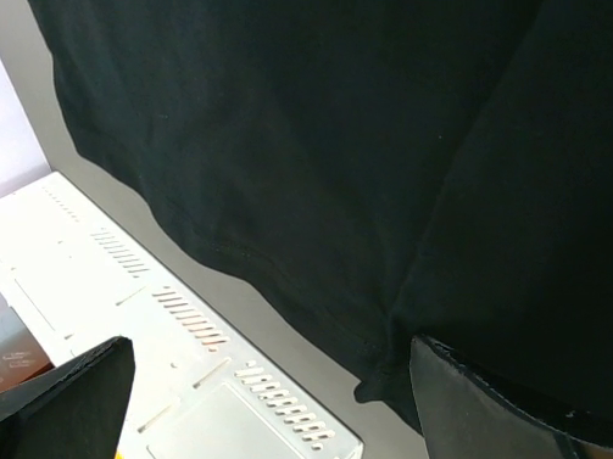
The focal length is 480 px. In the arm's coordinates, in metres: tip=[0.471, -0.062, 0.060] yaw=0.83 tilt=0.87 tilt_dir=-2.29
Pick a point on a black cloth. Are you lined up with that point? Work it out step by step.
Black cloth: pixel (408, 164)
Going straight down, the gripper lands at: (342, 293)
Gap right in the picture ≈ 0.012 m
Gap up in the picture ≈ 0.058 m
Picture right, in the arm's axes = (cos(yaw), sin(yaw)) = (cos(0.83), sin(0.83)) = (0.675, 0.738)
Picture up, in the arm's axes = (-sin(yaw), cos(yaw)) = (-0.738, 0.675)
Move = gap right × picture right + gap up × picture up = 0.012 × (0.675, 0.738) + 0.058 × (-0.738, 0.675) = (-0.035, 0.048) m
Target = tip + move = (0.471, -0.062) + (-0.035, 0.048) = (0.436, -0.014) m
Distance to move = √((-0.035)² + 0.048²) = 0.059 m
Lined up (within 0.02 m)? 0.059 ≥ 0.02, so no
